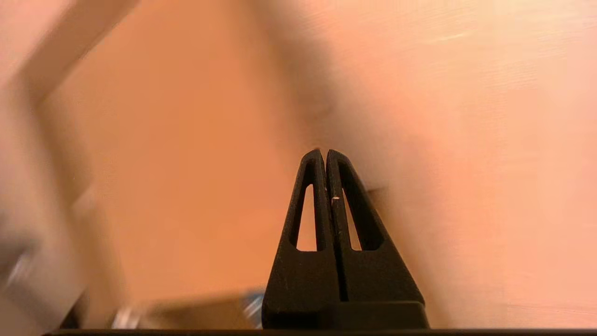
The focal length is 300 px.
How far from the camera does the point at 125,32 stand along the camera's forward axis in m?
0.23

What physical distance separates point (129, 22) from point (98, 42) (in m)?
0.04

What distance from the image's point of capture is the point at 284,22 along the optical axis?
0.621ft

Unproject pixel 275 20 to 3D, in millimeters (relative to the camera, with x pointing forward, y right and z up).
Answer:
(191, -14, 96)

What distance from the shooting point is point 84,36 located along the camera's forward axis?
9.55 inches

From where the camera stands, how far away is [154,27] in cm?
21.9

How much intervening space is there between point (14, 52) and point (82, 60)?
0.07m

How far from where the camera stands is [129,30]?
0.744 feet

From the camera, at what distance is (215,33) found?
0.20m

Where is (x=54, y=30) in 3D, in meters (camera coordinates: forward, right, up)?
(0.245, -0.204, 0.117)

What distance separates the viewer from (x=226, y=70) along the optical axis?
21.0cm

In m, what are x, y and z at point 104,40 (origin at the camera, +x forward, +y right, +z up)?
(0.239, -0.158, 0.105)

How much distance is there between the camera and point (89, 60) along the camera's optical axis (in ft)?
0.83

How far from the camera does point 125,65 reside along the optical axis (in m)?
0.24
